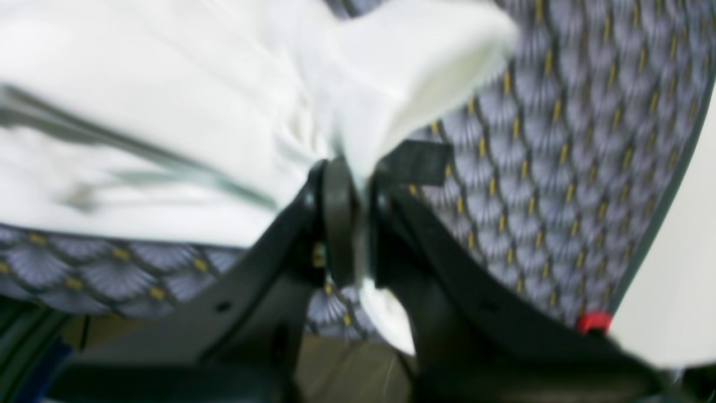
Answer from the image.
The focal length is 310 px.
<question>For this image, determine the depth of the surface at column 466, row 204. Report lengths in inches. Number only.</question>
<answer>8.2</answer>
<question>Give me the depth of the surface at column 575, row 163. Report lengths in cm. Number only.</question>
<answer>21.7</answer>
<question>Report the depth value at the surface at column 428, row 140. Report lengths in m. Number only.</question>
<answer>0.187</answer>
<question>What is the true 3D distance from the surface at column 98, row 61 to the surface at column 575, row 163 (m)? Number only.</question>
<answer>0.280</answer>
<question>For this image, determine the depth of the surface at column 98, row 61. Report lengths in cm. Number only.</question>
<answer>12.8</answer>
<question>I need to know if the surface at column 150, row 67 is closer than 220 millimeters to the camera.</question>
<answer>yes</answer>
